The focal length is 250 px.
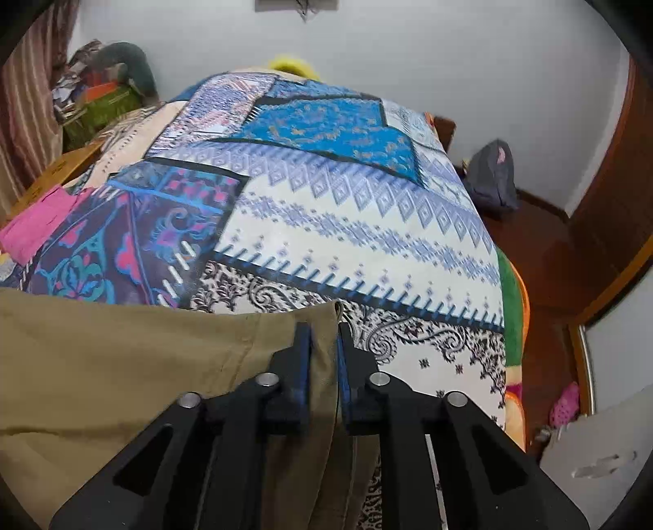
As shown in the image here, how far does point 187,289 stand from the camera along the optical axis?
0.147 meters

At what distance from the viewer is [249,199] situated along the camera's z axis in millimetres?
181

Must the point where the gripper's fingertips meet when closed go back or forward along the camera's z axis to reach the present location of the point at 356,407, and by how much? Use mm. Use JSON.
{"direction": "back", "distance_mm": 61}

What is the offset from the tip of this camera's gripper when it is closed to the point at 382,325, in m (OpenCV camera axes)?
(0.039, -0.001, 0.026)

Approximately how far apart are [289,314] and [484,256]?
173 mm

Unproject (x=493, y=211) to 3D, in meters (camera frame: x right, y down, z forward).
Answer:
(0.910, -0.307, 1.061)

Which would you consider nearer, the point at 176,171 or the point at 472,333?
the point at 472,333

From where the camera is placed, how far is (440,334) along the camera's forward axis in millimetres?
154

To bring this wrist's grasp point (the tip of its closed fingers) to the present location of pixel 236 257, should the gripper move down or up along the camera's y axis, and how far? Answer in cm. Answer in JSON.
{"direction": "up", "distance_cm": 4.5}

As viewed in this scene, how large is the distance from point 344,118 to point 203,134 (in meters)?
0.235

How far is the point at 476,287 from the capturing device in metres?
0.172

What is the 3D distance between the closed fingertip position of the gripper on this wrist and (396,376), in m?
0.055

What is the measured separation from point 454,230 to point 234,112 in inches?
16.06

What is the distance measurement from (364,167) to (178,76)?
5.220 ft

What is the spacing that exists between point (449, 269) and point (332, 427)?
14.2cm

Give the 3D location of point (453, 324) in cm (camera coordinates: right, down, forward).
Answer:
(9.5, 3.8, 15.7)

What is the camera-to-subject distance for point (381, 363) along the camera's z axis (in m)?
0.144

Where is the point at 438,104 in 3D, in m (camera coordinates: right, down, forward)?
(0.631, -0.880, 1.009)

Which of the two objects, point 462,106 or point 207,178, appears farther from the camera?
point 462,106

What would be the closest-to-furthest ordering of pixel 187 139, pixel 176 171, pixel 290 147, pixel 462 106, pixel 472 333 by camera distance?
1. pixel 472 333
2. pixel 176 171
3. pixel 290 147
4. pixel 187 139
5. pixel 462 106

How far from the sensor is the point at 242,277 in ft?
0.519

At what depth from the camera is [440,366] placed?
14.2cm

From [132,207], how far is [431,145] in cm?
34.4

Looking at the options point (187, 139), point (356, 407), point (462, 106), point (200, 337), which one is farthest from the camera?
point (462, 106)

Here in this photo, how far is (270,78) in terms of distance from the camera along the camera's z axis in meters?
0.454

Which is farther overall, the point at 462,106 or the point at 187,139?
the point at 462,106

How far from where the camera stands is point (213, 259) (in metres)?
0.159
